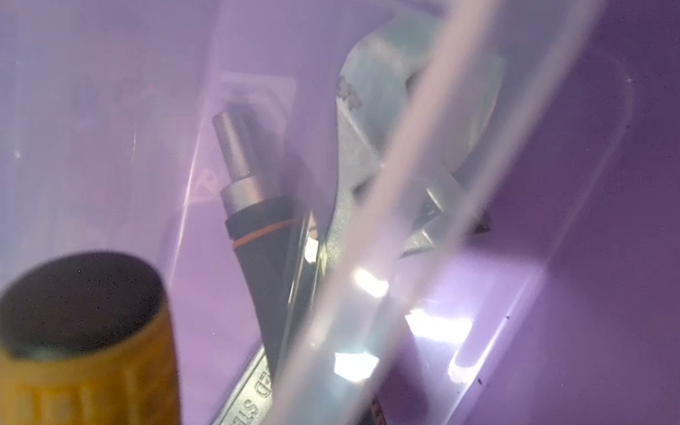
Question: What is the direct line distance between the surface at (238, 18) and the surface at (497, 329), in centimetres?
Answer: Looks like 14 centimetres.

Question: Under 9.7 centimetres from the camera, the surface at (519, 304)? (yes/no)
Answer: No

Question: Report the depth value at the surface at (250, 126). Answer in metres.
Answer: Looks like 0.12 metres.

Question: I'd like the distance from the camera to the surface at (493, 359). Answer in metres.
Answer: Roughly 0.15 metres.

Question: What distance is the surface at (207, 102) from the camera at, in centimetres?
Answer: Roughly 12 centimetres.

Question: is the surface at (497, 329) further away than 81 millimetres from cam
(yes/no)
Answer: Yes

